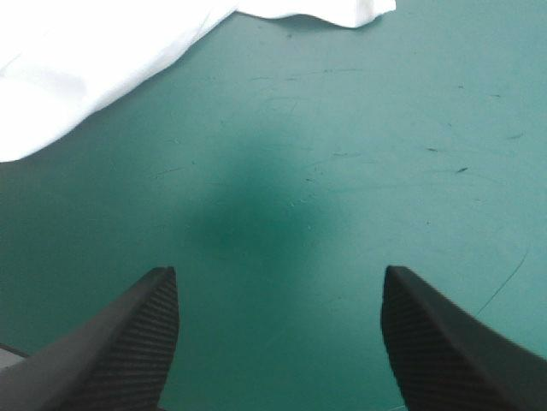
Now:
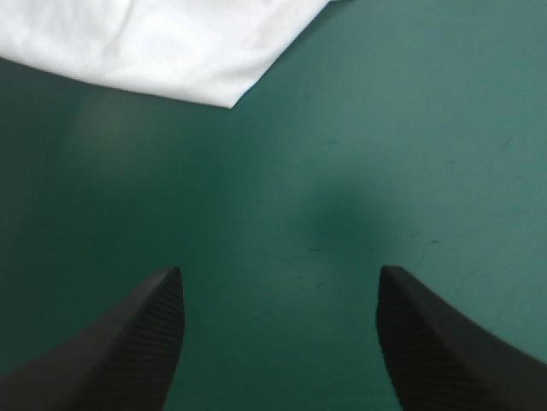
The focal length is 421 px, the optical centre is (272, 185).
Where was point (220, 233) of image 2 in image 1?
out of view
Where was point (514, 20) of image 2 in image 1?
out of view
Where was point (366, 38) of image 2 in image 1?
out of view
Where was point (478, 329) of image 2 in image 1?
on the gripper
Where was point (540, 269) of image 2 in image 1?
out of view
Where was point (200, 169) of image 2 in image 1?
out of view
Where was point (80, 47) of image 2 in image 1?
out of view
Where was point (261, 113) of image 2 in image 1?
out of view
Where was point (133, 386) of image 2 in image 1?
on the gripper
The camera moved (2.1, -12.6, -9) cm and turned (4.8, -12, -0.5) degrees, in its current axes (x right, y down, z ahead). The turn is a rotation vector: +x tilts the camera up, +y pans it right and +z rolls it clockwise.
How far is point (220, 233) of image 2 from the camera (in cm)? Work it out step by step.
In image 1: out of view, so can't triangulate
Estimated depth ≈ 31.0 cm
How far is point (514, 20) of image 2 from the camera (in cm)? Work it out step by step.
In image 1: out of view, so can't triangulate
Estimated depth ≈ 27.7 cm
